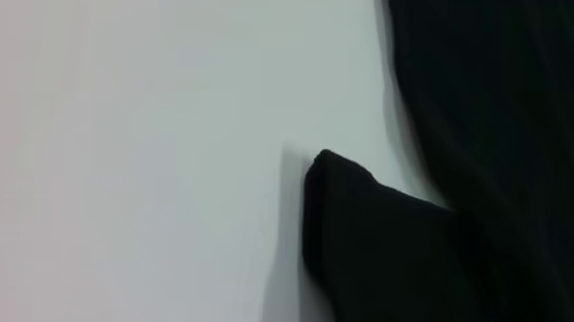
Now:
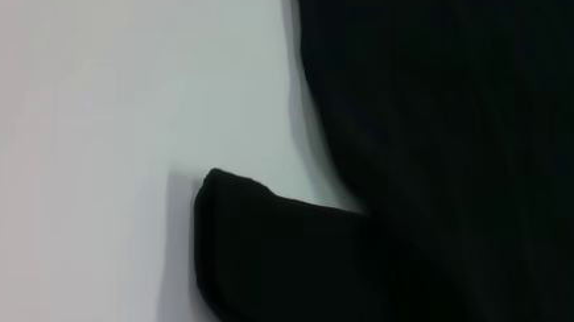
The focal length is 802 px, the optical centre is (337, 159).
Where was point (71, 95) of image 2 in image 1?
[201, 80]
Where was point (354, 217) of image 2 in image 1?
[446, 213]
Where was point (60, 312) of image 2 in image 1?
[196, 266]
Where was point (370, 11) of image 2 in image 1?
[454, 26]
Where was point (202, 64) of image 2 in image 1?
[308, 62]
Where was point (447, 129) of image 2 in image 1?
[525, 141]
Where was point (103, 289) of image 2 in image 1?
[231, 251]
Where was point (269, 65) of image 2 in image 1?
[366, 68]
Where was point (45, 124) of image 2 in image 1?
[180, 103]
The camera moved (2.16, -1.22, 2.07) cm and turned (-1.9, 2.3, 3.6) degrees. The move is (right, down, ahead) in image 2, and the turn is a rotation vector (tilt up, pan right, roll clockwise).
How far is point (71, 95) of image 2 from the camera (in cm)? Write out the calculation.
Match in image 1: (201, 80)
Lens distortion: small
Corrected for the turn = (201, 80) rotated by (1.9, -2.3, -3.6) degrees = (161, 62)
Parallax in x = 161 - 71 = 90 px
Pixels from centre = 161 - 337 = -176 px
Depth = (focal length · move right - pixels from centre · move ahead) / parallax = (802 · 2.16 - (-176) · 2.07) / 90 = (1732.32 - (-364.32)) / 90 = 2096.64 / 90 = 23.3 cm
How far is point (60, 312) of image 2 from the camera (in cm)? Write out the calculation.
Match in image 1: (196, 266)
Lens distortion: small
Corrected for the turn = (196, 266) rotated by (1.9, -2.3, -3.6) degrees = (169, 249)
Parallax in x = 169 - 60 = 109 px
Pixels from centre = 169 - 337 = -168 px
Depth = (focal length · move right - pixels from centre · move ahead) / parallax = (802 · 2.16 - (-168) · 2.07) / 109 = (1732.32 - (-347.76)) / 109 = 2080.08 / 109 = 19.1 cm
